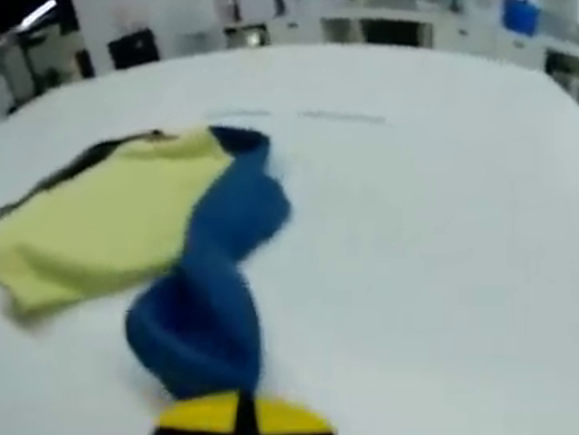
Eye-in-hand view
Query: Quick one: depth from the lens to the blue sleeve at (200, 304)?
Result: The camera is 149 mm from the blue sleeve at (200, 304).
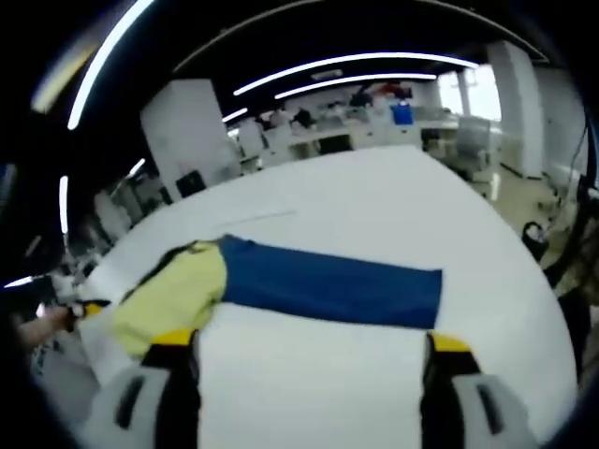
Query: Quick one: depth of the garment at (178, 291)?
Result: The camera is 324 mm from the garment at (178, 291).
